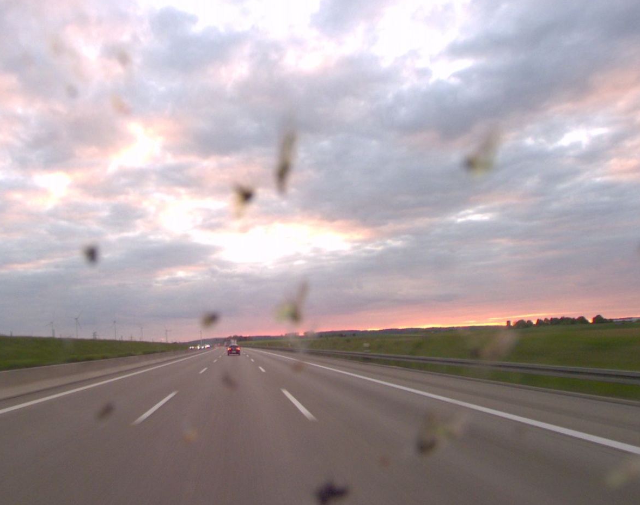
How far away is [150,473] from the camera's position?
563 centimetres

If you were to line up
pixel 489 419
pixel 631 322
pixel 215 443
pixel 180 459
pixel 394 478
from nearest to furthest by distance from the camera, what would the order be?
pixel 394 478 → pixel 180 459 → pixel 215 443 → pixel 489 419 → pixel 631 322

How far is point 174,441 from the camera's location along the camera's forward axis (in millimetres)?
7619

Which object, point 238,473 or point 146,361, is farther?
point 146,361

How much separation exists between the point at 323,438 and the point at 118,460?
125 inches

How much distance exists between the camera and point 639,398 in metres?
12.8

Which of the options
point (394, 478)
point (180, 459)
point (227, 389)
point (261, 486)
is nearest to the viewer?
point (261, 486)

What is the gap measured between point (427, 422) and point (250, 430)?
334 cm

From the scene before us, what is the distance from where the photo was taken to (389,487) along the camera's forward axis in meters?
5.34

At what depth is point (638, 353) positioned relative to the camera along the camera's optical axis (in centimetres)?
1715

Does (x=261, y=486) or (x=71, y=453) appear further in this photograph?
(x=71, y=453)

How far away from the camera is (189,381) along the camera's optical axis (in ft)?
66.6

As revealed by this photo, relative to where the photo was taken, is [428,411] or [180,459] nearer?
[180,459]

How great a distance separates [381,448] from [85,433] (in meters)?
4.94

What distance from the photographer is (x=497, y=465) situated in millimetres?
6392

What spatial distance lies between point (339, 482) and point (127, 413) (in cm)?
683

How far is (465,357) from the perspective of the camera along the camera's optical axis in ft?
83.5

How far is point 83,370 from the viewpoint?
21725mm

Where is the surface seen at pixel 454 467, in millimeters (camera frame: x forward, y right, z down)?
(6250, 1548, 2499)

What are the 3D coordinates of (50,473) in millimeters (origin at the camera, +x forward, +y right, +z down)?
(5508, -3187, 2533)

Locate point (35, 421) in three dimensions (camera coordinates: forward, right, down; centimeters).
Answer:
(949, -573, 327)

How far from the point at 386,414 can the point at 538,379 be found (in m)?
8.40

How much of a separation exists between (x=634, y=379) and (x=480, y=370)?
859cm
